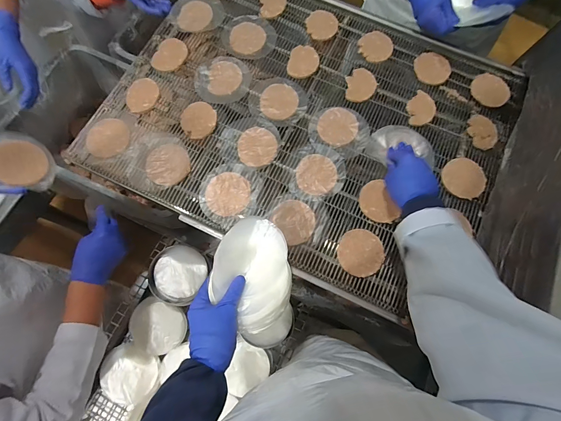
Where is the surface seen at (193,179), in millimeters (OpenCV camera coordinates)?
(-170, -60, 591)

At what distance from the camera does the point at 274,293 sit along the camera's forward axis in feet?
1.42

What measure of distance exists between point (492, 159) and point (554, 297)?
0.35 m

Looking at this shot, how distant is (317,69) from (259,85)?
136mm

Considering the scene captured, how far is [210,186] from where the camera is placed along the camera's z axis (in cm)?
58.7

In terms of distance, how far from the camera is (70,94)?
3.011ft

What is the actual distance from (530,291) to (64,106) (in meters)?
1.18

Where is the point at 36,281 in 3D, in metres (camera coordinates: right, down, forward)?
(-0.470, 0.137, 0.580)

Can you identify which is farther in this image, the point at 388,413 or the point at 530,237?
the point at 530,237

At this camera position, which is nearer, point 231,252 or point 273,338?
point 231,252

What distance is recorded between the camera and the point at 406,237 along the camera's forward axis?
0.45 metres

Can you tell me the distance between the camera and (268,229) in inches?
19.09

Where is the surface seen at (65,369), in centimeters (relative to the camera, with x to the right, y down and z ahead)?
(-35.7, 26.3, 49.9)

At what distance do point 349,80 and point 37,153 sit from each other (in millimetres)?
648

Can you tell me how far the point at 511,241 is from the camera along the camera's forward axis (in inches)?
17.95

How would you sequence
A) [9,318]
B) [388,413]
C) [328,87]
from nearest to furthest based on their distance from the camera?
[388,413], [9,318], [328,87]

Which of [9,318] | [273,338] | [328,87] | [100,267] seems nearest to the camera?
[9,318]

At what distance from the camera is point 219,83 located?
0.65 m

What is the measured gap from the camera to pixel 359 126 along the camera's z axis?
24.74 inches

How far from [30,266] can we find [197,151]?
0.43 meters

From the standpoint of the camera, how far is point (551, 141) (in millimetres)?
468

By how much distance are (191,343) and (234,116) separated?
43.6cm
